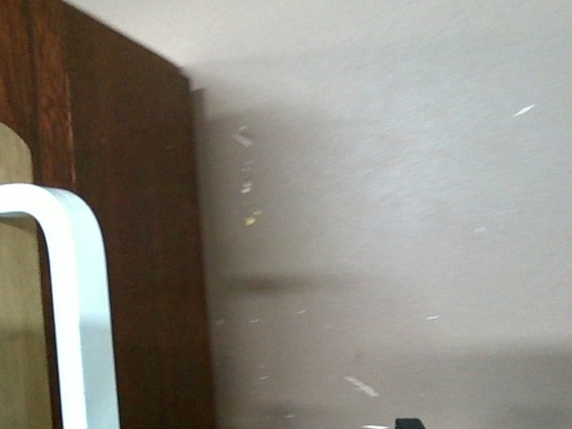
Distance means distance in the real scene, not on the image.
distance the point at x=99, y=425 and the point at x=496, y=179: From the point at x=99, y=425 to the point at x=496, y=179 it is 188 mm.
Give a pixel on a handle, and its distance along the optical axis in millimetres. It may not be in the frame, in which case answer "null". x=80, y=345, 115 mm
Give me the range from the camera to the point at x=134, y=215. The point at x=134, y=215 sits 237 mm from the camera.
